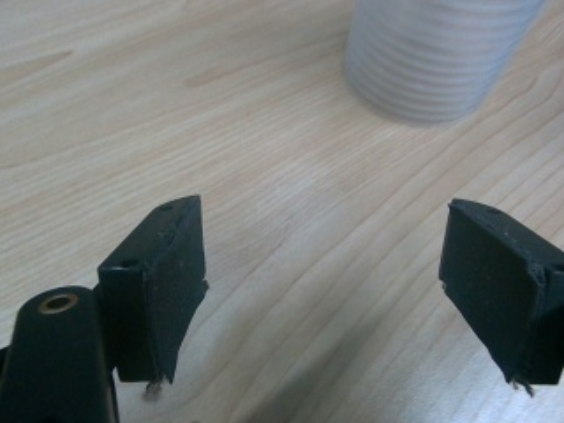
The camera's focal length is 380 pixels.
> what depth is the surface at x=18, y=115 at
A rough figure will do.
Roughly 17 centimeters from the viewpoint.
> what depth is the surface at x=134, y=210 at
A rough figure will do.
Roughly 14 centimeters from the viewpoint.
> what depth is the surface at x=443, y=226 at
A rough figure will do.
Roughly 14 centimeters from the viewpoint.
> what depth is the surface at x=89, y=71 at
A rough figure will do.
Roughly 18 centimeters from the viewpoint.
> what depth is the surface at x=485, y=284 at
A rough figure will do.
Roughly 8 centimeters from the viewpoint.
> what depth is the surface at x=288, y=238 at
A rough figure will do.
Roughly 14 centimeters from the viewpoint.
> Say the depth of the surface at x=207, y=282. A rough figure will do.
The surface at x=207, y=282 sits about 13 centimeters away.
